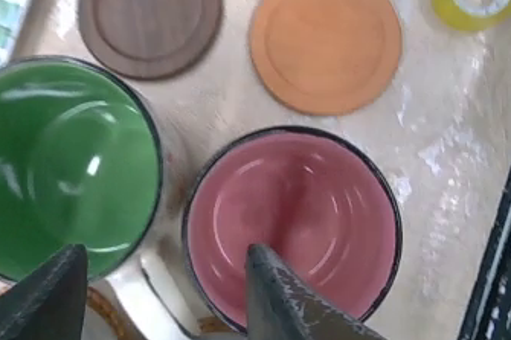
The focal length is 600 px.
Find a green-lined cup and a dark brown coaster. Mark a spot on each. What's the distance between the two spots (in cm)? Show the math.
Green-lined cup: pixel (48, 160), depth ≈ 35.4 cm
Dark brown coaster: pixel (150, 6), depth ≈ 36.6 cm
Gap in the image plane ≈ 11.2 cm
Depth gap = 36.6 - 35.4 = 1.2 cm
Distance = √(gap in the image plane² + depth gap²) = √(11.2² + 1.2²) = 11.3 cm
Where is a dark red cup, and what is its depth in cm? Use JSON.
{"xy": [293, 221], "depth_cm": 34.4}
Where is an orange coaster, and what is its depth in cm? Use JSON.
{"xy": [325, 40], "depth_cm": 35.8}
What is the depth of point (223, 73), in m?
0.366
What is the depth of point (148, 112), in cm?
25.5
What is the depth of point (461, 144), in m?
0.352
